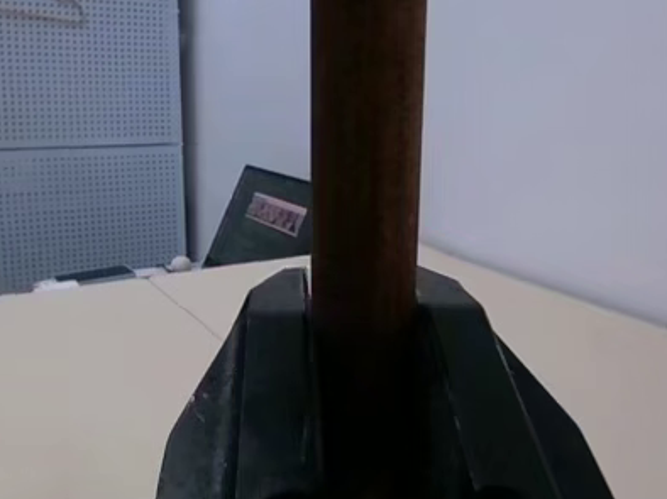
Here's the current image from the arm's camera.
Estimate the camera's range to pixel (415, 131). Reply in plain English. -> Somewhere near 2.8 inches.
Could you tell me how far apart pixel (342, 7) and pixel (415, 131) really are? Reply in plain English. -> About 0.6 inches apart.
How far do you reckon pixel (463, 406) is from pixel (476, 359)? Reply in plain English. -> About 0.3 inches, straight-line.
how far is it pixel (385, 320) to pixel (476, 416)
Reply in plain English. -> Best guess: 0.6 inches.
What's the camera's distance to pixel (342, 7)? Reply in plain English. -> I'd say 2.6 inches.
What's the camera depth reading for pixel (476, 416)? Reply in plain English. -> It's 2.6 inches away.
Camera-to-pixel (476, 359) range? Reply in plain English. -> Pixel (476, 359) sits about 2.8 inches away.
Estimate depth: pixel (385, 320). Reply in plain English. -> About 2.9 inches from the camera.
